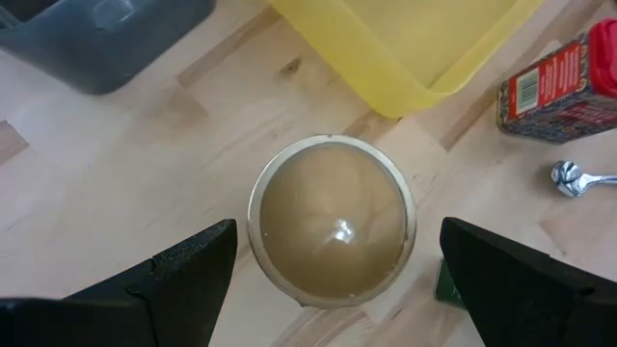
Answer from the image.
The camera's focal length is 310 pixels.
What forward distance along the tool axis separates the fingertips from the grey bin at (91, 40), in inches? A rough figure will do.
3 in
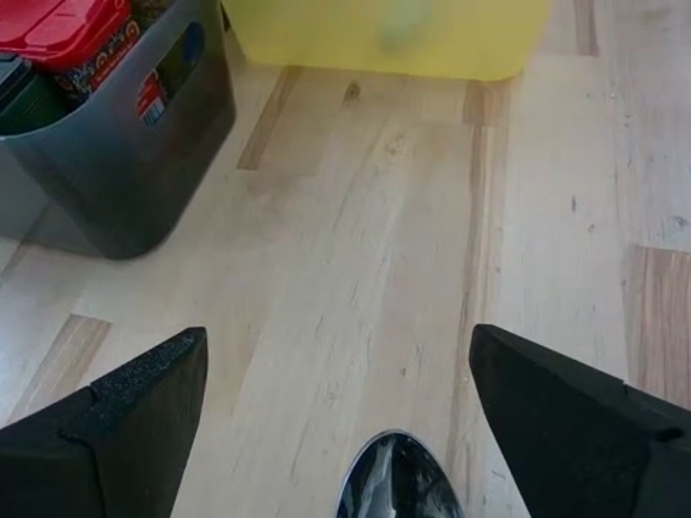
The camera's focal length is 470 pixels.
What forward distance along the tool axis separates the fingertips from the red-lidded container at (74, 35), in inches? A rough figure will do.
4 in
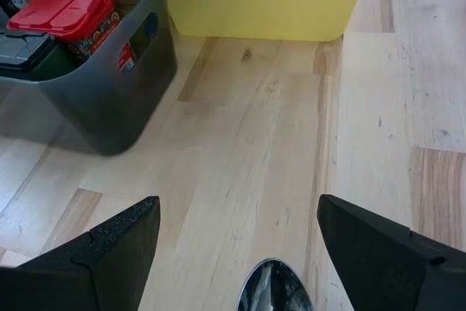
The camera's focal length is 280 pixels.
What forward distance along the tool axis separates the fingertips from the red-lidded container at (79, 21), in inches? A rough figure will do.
4 in
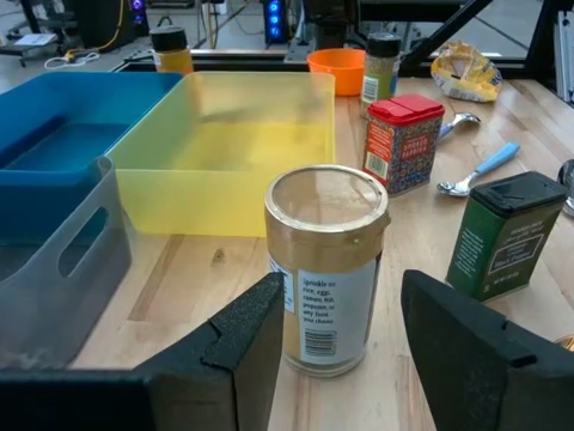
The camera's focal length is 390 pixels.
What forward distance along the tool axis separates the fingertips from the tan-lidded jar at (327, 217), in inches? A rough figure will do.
3 in
